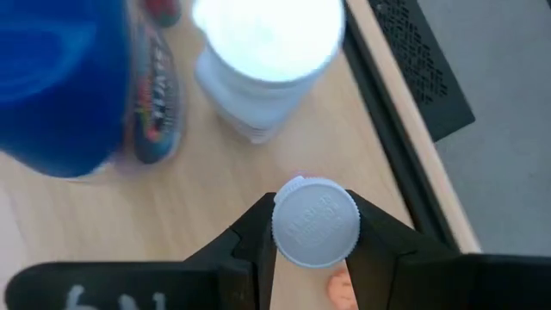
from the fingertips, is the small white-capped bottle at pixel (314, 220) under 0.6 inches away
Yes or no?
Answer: No
